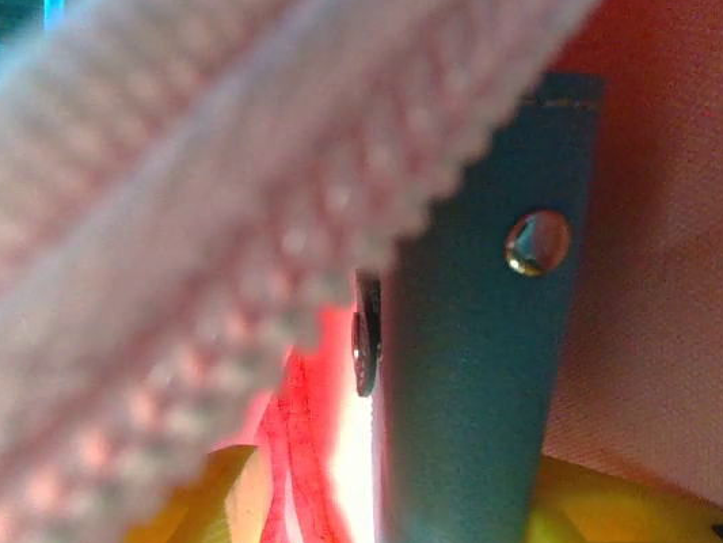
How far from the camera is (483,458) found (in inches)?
2.50

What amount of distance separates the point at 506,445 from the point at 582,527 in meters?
0.016

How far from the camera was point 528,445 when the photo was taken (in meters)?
0.066

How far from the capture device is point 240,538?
7.8 cm

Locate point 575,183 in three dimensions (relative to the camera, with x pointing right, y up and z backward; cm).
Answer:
(2.2, 0.9, -5.4)

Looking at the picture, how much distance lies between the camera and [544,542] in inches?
2.46

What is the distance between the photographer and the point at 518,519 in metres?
0.067

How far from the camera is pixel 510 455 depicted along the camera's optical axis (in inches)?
2.54

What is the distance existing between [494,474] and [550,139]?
4.0 centimetres

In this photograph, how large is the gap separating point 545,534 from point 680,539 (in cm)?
1.5

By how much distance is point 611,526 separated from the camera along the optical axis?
6.8 centimetres

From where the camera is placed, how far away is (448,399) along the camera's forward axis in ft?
0.209

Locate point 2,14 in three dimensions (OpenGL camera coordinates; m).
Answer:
(-0.359, 0.257, -0.527)

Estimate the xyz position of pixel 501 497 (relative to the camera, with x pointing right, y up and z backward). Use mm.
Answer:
(17, -28, -65)

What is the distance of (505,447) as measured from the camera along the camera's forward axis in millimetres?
64
